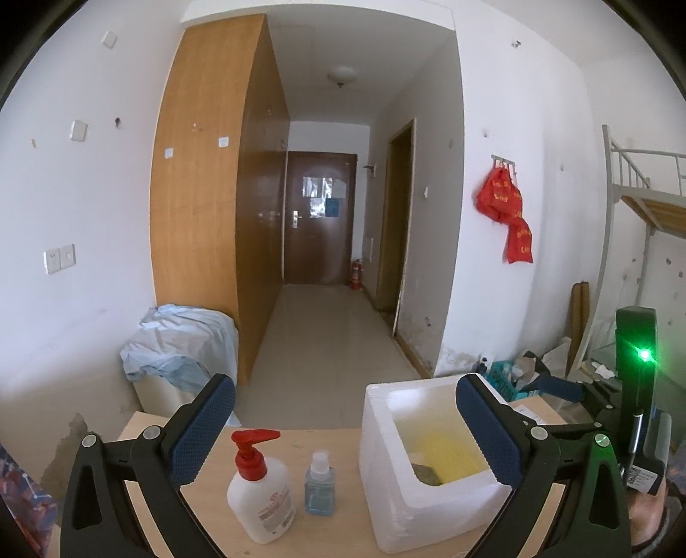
The depth of the spot at pixel (425, 186) is 1.77 m.
The spot at pixel (322, 165) has a depth from the camera of 3.49 m.
Depth comparison of the spot at pixel (341, 494) and the spot at pixel (171, 127): the farther is the spot at pixel (171, 127).
As far as I can tell, the spot at pixel (186, 156) is 1.15 m from the camera.
In this image, the depth of the spot at pixel (299, 251) is roughly 3.85 m.
The spot at pixel (213, 272) lies at roughly 1.39 m from the camera.
distance from the spot at pixel (322, 165) to the spot at pixel (186, 156) is roughly 2.67 m
